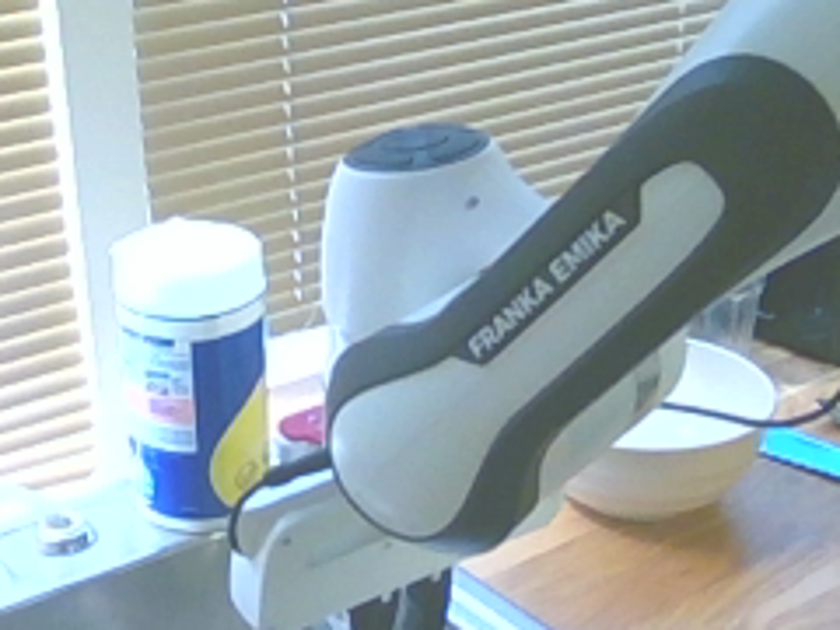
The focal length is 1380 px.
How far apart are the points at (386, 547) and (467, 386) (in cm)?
23.1
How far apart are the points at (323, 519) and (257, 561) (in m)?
0.04
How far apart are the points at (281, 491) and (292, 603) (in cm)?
6.3
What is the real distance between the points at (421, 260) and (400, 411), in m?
0.11
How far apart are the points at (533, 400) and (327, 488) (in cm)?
21.8
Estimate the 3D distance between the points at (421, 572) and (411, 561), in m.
0.01
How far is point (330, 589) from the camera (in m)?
0.72
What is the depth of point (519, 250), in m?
0.49
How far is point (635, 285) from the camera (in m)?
0.46
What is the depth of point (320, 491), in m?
0.70
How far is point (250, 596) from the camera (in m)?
0.71
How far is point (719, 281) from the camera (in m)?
0.45
